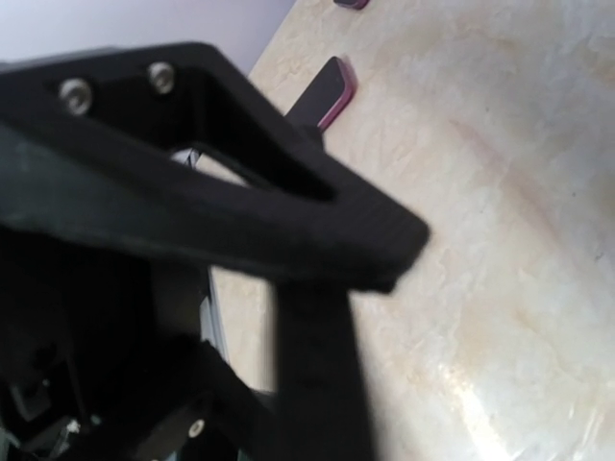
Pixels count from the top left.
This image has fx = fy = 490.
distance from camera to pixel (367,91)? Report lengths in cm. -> 41.6
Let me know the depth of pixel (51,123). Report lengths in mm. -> 67
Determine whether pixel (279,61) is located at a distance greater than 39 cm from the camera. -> Yes.
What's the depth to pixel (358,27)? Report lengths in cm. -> 46.7
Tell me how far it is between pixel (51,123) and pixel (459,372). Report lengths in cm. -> 24.0
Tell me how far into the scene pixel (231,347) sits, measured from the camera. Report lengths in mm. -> 468
